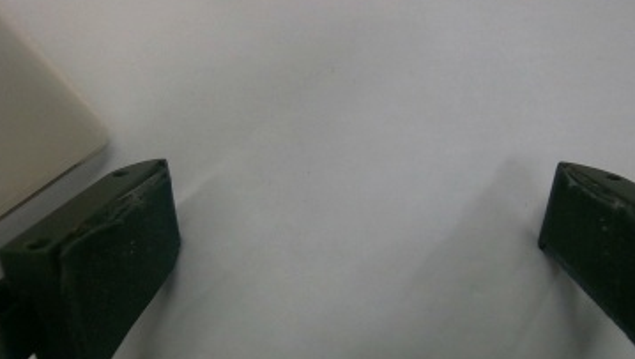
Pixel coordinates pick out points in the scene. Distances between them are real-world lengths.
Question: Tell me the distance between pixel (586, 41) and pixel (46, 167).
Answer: 0.160 m

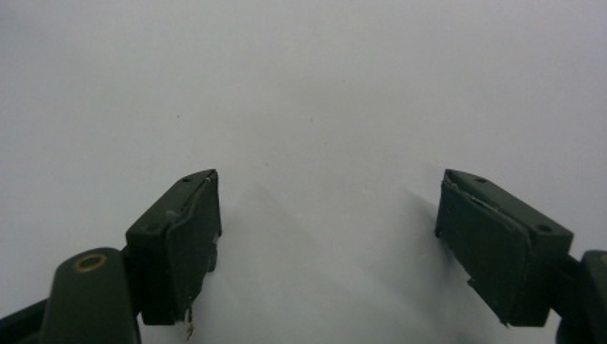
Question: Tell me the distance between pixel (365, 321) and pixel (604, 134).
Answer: 0.122 m

